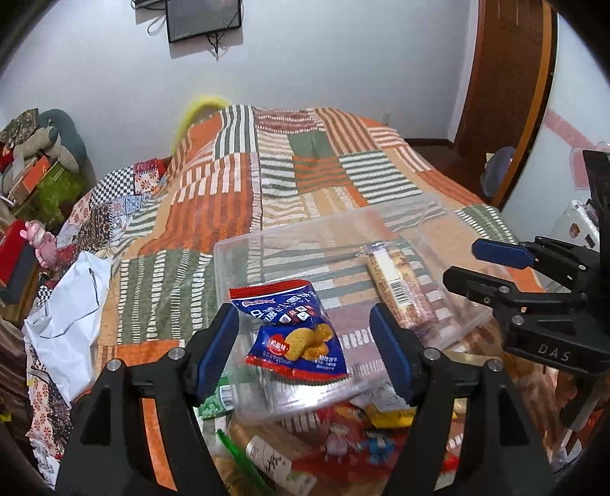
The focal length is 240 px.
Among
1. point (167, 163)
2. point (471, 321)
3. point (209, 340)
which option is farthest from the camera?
point (167, 163)

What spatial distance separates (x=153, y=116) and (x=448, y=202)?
151.2cm

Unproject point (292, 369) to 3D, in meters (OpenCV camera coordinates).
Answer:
(-0.010, 0.096, 0.164)

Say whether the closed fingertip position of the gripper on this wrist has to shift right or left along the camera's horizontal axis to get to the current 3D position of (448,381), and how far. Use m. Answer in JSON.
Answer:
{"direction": "right", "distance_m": 0.045}

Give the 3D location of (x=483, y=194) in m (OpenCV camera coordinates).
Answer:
(1.342, -0.389, 1.363)

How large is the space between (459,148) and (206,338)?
245.4 centimetres

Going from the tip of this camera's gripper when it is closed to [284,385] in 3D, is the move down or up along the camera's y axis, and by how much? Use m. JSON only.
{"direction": "down", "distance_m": 0.090}

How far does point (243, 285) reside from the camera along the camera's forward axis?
0.855ft

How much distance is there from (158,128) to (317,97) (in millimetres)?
1029

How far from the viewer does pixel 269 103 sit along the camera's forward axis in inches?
49.09

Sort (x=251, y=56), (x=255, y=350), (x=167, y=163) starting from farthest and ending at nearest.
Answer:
(x=251, y=56), (x=167, y=163), (x=255, y=350)

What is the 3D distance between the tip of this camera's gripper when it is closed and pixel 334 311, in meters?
0.114

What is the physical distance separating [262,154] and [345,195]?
0.672ft

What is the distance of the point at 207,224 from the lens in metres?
0.374

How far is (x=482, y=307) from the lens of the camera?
8.67 inches

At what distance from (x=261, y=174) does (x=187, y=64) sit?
111.7cm

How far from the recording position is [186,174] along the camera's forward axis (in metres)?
0.466

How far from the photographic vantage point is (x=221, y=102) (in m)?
1.140

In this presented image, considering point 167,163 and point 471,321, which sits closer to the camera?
point 471,321

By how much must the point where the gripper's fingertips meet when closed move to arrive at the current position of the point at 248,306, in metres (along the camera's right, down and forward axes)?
(-0.048, 0.015, 0.055)

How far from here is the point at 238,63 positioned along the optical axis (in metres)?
0.989

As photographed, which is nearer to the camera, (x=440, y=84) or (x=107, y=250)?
(x=107, y=250)

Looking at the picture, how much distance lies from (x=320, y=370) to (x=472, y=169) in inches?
86.95

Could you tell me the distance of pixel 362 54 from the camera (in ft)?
3.663

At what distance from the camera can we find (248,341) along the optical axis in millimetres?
214

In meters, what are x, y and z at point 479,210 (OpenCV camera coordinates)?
(0.306, -0.064, 0.325)

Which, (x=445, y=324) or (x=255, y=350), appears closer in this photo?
(x=255, y=350)
